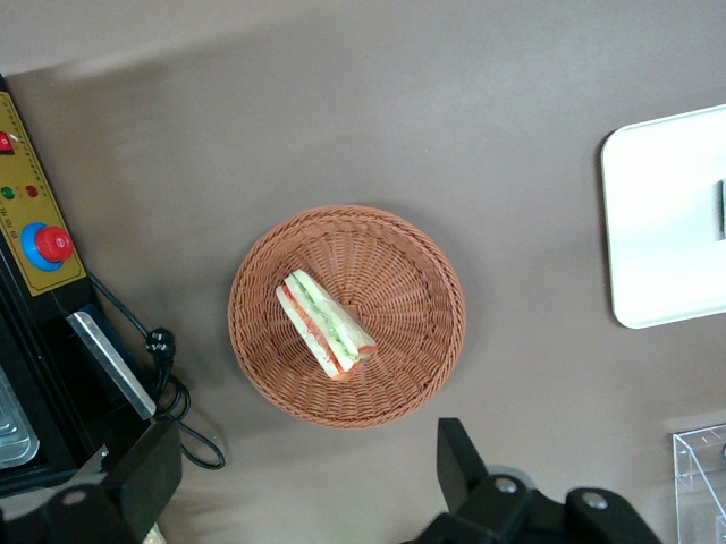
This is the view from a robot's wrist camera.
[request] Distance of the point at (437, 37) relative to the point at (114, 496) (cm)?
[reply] 54.4
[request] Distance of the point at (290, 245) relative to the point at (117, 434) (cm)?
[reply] 32.6
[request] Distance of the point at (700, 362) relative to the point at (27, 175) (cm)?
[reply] 89.9
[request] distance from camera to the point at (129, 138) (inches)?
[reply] 21.4
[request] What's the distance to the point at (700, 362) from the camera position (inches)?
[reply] 24.0
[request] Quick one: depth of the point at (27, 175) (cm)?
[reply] 51.0
